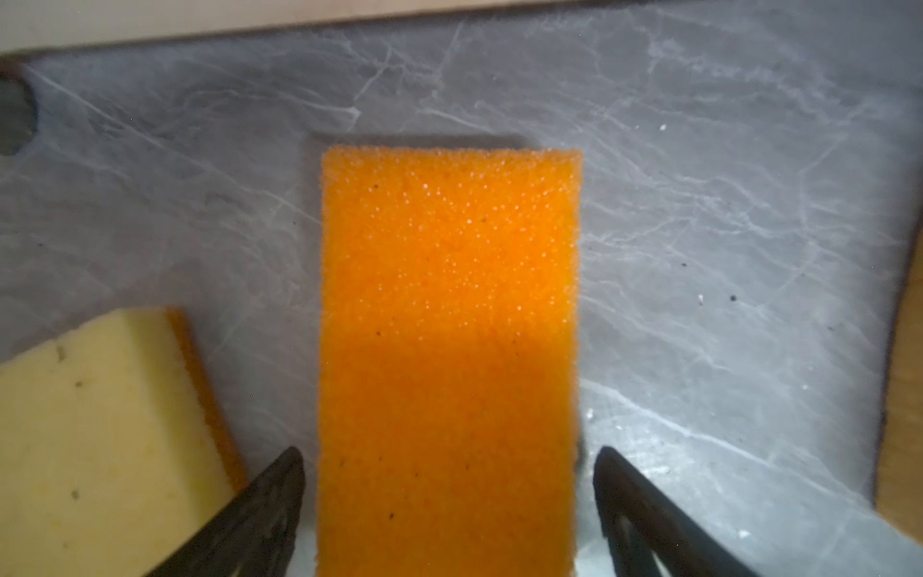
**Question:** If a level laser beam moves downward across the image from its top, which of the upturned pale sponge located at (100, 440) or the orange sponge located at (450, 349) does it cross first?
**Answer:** The orange sponge.

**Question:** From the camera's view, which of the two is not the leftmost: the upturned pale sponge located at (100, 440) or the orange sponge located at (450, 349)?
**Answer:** The orange sponge.

